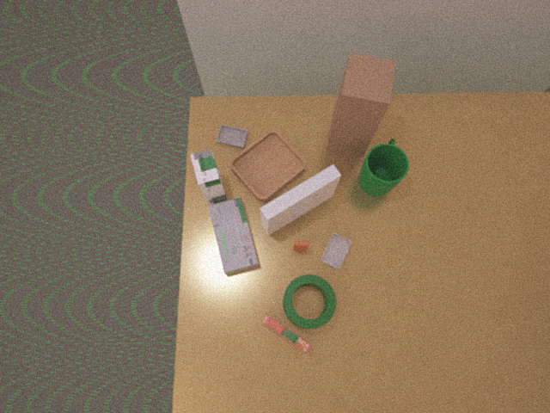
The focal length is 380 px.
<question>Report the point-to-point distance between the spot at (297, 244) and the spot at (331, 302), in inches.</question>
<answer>6</answer>
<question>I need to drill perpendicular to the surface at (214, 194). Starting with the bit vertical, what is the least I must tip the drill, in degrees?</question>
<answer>90</answer>
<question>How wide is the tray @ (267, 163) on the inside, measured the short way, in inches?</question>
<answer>5</answer>
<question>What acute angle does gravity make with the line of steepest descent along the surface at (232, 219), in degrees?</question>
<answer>90</answer>
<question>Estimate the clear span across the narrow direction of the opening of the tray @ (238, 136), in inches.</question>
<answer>2</answer>
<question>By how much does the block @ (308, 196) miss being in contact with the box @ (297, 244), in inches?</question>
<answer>2</answer>
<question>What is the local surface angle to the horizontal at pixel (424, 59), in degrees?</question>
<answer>90</answer>
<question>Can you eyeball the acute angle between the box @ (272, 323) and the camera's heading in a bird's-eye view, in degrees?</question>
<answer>57</answer>
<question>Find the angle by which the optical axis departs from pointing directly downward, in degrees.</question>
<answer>18</answer>
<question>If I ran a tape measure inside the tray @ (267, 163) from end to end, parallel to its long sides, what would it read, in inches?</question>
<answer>6</answer>
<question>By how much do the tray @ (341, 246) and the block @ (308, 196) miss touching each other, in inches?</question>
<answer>3</answer>
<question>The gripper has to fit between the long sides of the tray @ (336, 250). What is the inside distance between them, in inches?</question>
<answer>2</answer>
